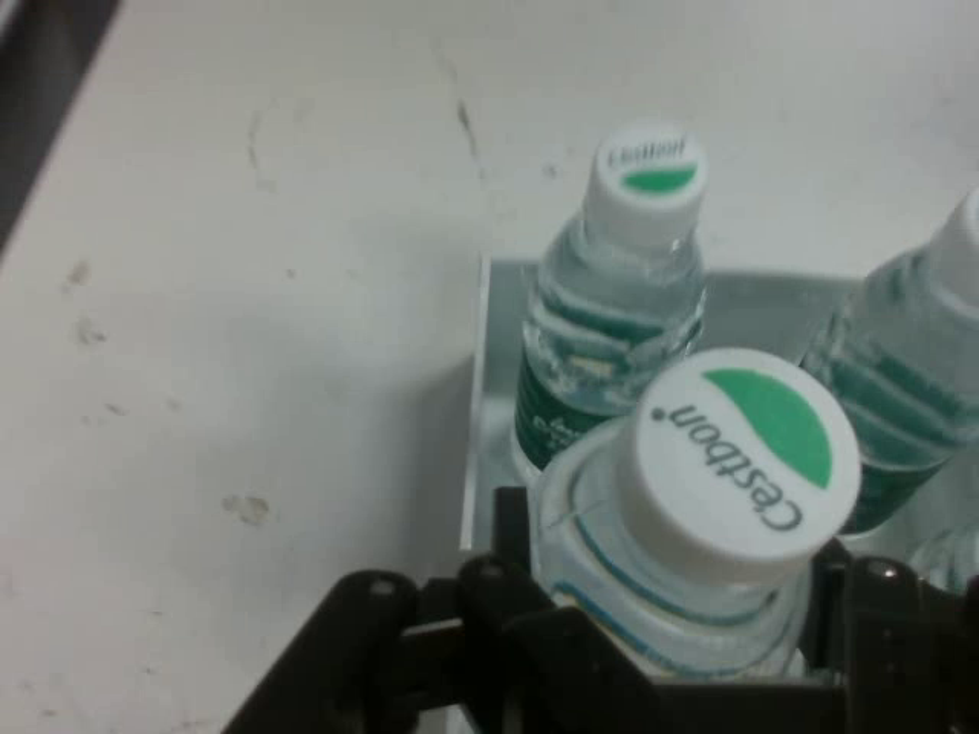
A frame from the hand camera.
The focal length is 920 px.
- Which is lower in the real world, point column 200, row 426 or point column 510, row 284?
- Point column 200, row 426 is lower.
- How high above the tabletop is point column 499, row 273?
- Its height is 7.2 cm.
